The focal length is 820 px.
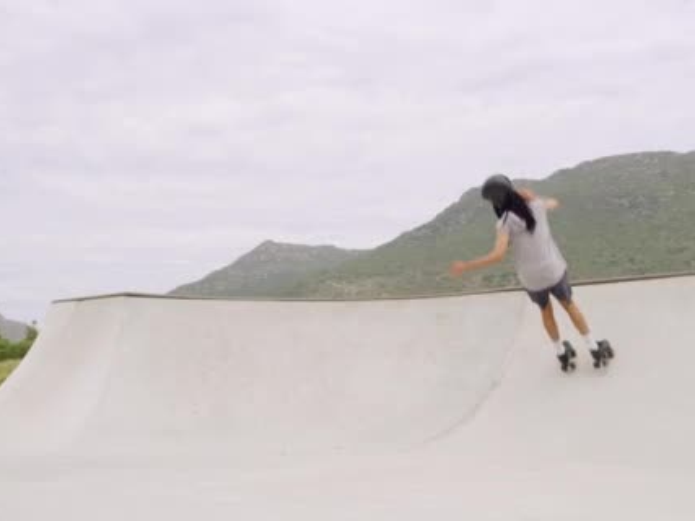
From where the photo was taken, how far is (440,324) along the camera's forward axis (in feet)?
28.3

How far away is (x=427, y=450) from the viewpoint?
256 inches

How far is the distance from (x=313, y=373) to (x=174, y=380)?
137 cm

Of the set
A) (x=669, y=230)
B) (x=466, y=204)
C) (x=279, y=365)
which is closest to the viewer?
(x=279, y=365)

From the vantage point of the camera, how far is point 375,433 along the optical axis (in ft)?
23.9

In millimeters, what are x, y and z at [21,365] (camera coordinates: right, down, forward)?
(-3514, 1134, 8739)

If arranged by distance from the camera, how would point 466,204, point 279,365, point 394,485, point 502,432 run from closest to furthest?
point 394,485, point 502,432, point 279,365, point 466,204

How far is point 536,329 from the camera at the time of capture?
796cm

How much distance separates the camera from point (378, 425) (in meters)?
7.45

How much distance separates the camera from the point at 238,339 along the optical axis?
8.54 metres

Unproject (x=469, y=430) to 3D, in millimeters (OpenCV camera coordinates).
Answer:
(1035, 1444, 6943)

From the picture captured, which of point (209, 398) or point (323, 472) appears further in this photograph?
point (209, 398)

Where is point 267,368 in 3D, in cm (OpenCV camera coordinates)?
(-81, 110, 828)

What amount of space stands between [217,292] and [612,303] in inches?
2642

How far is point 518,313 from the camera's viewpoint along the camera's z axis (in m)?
8.26

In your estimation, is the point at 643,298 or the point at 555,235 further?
the point at 555,235

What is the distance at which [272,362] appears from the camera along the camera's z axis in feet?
27.4

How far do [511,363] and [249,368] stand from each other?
2.59 m

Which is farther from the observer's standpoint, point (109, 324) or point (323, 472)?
point (109, 324)

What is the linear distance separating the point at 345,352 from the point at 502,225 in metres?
2.71

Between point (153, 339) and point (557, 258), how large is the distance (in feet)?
13.4

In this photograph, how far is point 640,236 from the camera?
167ft

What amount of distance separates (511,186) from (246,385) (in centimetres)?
328
